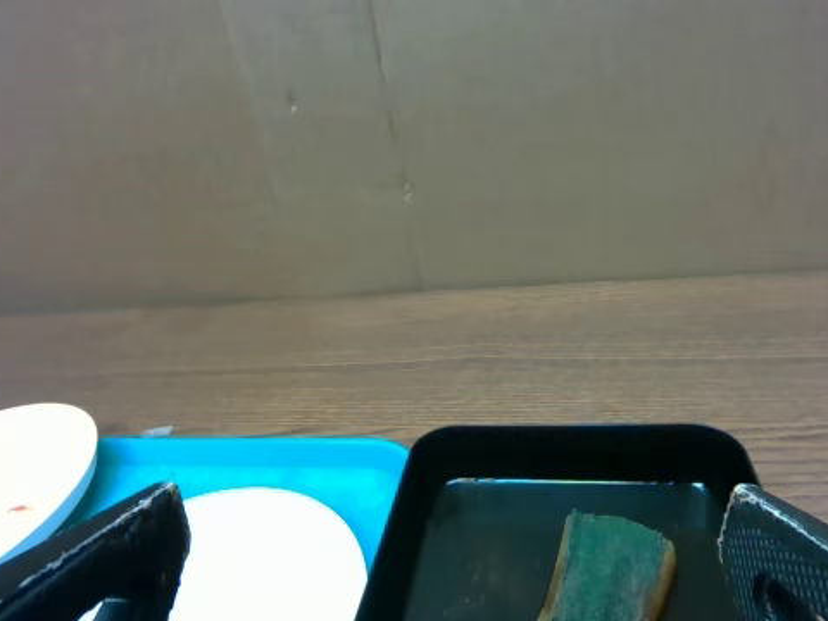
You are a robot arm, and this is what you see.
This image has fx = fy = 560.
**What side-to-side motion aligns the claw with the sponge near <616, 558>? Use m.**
0.077 m right.

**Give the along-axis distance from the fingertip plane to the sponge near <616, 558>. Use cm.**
11.8 cm.

